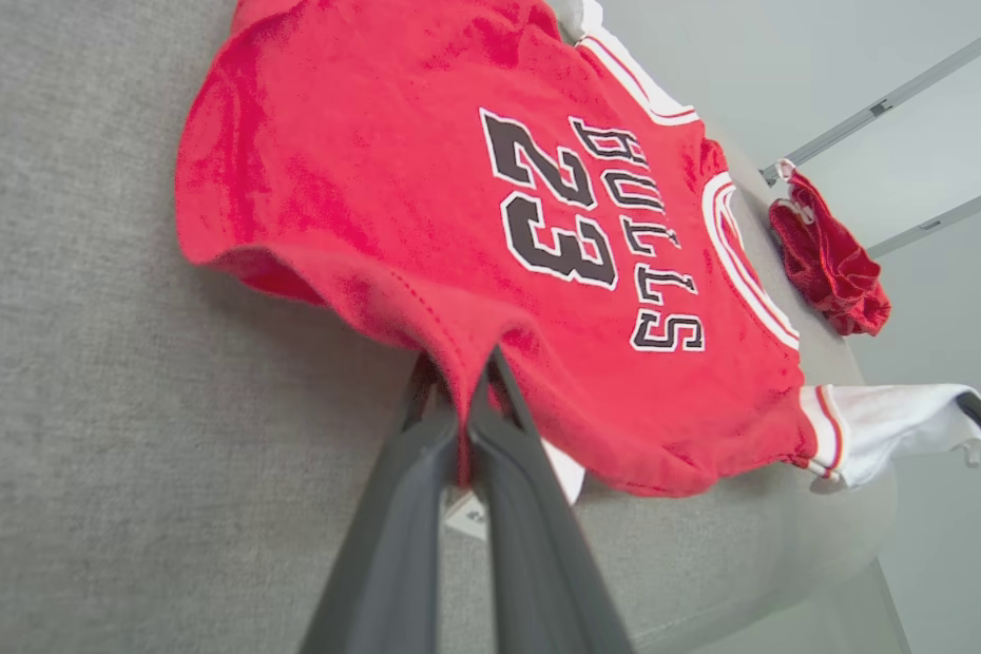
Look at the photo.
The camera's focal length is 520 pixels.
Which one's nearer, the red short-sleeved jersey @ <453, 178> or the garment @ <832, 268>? The red short-sleeved jersey.
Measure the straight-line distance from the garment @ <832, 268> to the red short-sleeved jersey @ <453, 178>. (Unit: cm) 42 centimeters.
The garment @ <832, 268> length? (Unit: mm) 173 millimeters.
